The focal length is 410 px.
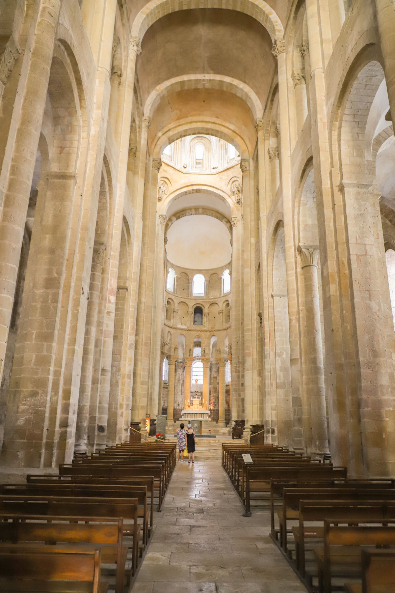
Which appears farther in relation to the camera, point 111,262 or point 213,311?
point 213,311

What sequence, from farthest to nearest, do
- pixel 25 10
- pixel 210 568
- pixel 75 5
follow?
pixel 75 5, pixel 25 10, pixel 210 568

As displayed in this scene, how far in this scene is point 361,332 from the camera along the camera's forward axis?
28.7 feet

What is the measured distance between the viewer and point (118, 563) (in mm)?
3354

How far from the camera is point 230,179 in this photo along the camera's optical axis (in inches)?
1289

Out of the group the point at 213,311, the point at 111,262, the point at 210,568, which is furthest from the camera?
the point at 213,311

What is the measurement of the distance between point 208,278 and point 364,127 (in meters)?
33.3

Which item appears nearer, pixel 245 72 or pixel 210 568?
pixel 210 568

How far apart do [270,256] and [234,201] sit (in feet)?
48.2

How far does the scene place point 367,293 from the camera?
353 inches

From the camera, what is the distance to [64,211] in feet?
30.9

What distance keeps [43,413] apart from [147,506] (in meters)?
3.03

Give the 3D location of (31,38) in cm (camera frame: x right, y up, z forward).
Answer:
(-276, 429, 688)

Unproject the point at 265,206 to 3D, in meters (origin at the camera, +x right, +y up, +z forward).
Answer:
(3.20, 4.28, 19.59)

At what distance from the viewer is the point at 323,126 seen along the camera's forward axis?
10.8 meters

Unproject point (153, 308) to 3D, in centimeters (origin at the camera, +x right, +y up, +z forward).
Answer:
(-292, -80, 2747)

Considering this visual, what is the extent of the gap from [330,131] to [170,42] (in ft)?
43.2

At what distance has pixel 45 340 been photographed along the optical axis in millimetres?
8711

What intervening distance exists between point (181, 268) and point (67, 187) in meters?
33.5

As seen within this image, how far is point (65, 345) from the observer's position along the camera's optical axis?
352 inches

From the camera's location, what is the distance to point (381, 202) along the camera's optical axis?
65.1 feet

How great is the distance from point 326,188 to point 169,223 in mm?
27802

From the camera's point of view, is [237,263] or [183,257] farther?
[183,257]
